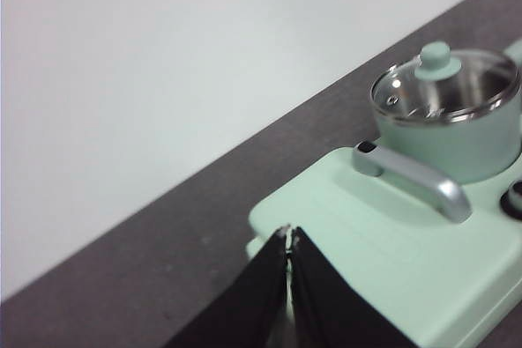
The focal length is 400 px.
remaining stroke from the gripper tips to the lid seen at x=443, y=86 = 32.8 centimeters
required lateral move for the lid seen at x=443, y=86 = right
